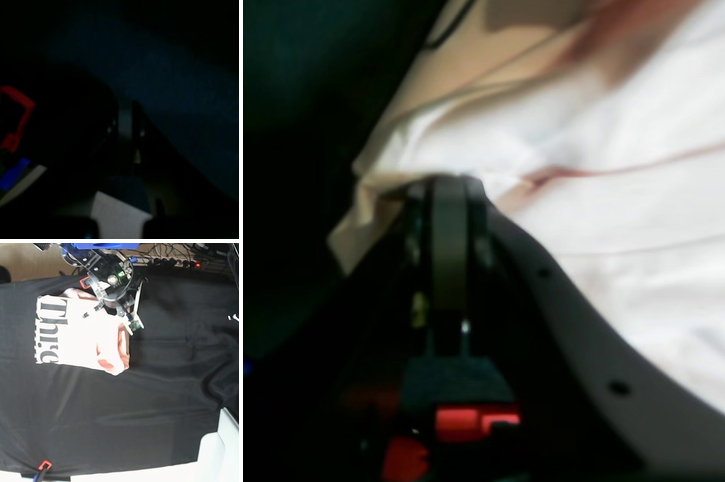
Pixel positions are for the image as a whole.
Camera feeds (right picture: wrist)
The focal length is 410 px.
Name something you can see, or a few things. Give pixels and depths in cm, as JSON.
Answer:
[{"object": "T-shirt", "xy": [689, 196], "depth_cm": 13.7}]

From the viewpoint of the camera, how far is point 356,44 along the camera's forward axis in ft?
0.355

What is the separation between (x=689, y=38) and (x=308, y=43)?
102mm

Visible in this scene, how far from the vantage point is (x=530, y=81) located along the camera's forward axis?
114 mm

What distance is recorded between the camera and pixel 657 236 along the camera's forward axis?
0.447ft

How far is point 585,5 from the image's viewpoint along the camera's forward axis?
112 mm

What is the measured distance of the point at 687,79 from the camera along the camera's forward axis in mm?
120

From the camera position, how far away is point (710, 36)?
116mm

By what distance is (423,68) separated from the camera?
0.112 metres

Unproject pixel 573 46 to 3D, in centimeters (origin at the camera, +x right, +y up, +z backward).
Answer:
(2.4, 5.3, -11.4)

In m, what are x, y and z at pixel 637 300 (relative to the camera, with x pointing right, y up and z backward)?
(0.051, -0.020, -0.143)

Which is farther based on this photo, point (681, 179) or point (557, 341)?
point (681, 179)

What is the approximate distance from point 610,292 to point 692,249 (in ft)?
0.101

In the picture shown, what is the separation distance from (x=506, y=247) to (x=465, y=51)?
58 millimetres

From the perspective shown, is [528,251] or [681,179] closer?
[528,251]

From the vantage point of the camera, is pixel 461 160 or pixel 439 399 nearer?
pixel 461 160

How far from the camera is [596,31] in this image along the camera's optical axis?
11.3 centimetres
